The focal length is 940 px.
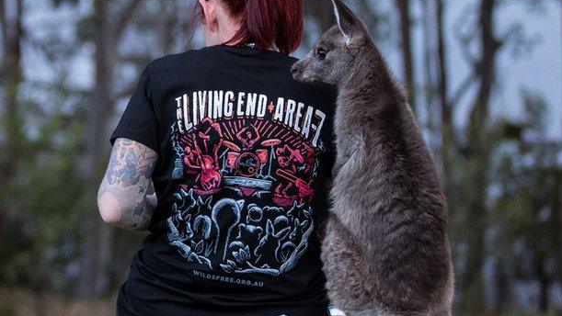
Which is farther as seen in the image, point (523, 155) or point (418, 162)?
point (523, 155)

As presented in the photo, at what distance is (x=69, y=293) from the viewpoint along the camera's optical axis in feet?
51.6

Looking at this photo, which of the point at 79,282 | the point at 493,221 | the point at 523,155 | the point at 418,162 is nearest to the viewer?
the point at 418,162

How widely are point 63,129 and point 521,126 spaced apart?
7.35 metres

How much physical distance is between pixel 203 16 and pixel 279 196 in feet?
3.16

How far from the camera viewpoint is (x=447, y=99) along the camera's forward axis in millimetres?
16831

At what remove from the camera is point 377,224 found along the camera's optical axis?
4.00 meters

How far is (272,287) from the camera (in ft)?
14.1

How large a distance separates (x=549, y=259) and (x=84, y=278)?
831cm

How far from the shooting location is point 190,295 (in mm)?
4253

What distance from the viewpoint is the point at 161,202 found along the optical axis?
4.38 meters

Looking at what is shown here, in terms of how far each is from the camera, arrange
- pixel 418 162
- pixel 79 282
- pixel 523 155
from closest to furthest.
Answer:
1. pixel 418 162
2. pixel 523 155
3. pixel 79 282

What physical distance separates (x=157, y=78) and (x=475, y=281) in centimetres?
888

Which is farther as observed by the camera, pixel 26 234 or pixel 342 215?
pixel 26 234

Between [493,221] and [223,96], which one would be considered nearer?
[223,96]

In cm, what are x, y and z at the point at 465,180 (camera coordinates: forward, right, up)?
(1228, 241, -29)

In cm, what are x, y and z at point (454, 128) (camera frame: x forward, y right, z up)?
(1342, 248, 43)

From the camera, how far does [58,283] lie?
579 inches

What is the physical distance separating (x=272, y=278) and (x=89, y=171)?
1090 centimetres

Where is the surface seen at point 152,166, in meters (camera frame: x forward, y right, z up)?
(4.31, -0.59, -0.04)

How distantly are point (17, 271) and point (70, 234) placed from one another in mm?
1745

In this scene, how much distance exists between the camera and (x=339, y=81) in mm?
4325

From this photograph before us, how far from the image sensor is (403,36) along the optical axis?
1501cm
